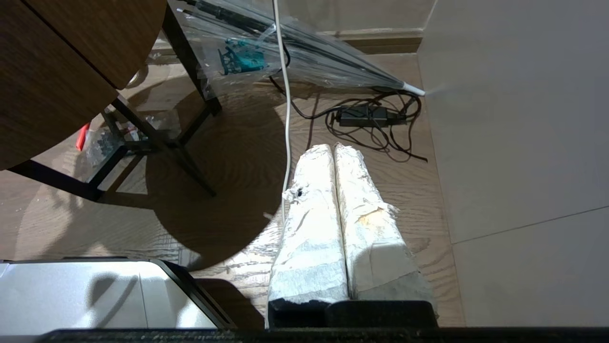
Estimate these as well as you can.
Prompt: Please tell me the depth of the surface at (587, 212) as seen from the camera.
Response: About 357 millimetres.

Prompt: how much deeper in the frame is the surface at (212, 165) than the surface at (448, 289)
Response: The surface at (212, 165) sits 117 millimetres further back.

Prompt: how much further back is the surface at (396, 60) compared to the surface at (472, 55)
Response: My estimate is 284 millimetres.

